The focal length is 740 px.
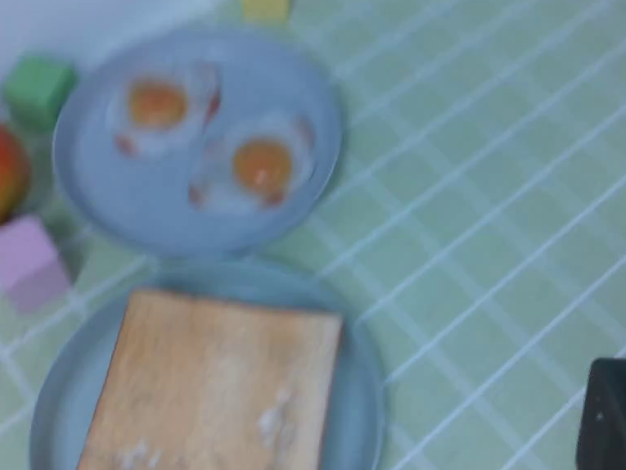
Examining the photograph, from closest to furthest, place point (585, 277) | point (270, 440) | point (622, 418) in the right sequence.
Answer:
point (622, 418) → point (270, 440) → point (585, 277)

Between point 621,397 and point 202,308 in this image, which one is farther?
point 202,308

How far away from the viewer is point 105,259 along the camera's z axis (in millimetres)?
492

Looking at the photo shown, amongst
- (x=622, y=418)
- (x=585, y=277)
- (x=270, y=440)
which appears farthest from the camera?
(x=585, y=277)

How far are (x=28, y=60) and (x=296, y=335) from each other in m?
0.271

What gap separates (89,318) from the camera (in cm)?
44.6

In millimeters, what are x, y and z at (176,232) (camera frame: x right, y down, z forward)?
(-92, -2, 502)

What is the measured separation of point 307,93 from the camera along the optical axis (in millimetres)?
572

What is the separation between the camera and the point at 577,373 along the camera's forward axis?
0.459 metres

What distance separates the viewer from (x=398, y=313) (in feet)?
1.575

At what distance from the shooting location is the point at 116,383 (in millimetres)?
409

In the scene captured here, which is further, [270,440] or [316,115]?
[316,115]

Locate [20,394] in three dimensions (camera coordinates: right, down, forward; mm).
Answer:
(-169, 92, 441)

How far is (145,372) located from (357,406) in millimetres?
126

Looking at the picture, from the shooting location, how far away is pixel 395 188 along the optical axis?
21.10 inches

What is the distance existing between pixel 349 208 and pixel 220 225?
9.2cm

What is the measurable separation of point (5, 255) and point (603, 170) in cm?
41.6

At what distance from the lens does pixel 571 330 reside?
476mm

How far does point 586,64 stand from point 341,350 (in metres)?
0.336

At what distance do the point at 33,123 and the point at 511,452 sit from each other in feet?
1.266

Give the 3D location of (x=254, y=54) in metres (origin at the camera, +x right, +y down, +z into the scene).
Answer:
(-0.045, -0.140, 0.576)

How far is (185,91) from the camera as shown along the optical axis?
1.822 feet

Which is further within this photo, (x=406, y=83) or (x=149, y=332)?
(x=406, y=83)
